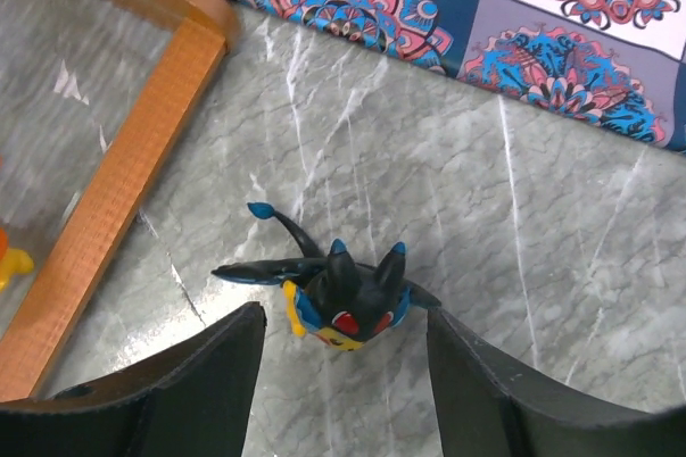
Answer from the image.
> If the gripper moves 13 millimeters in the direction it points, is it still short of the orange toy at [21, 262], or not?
Yes.
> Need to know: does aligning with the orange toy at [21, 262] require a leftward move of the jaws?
Yes.
